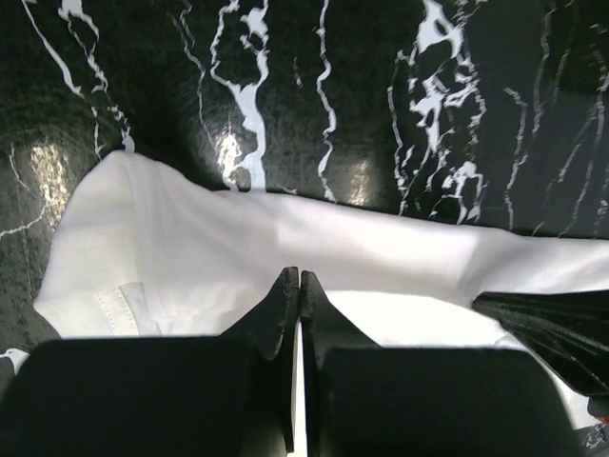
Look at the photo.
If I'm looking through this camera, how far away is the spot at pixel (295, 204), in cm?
18.2 centimetres
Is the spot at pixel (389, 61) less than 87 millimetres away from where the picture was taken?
nope
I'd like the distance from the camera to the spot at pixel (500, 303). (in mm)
229 millimetres
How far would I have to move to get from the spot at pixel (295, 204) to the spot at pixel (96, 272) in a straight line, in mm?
91 millimetres
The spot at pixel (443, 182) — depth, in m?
0.217 metres
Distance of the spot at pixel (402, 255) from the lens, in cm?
22.0 centimetres
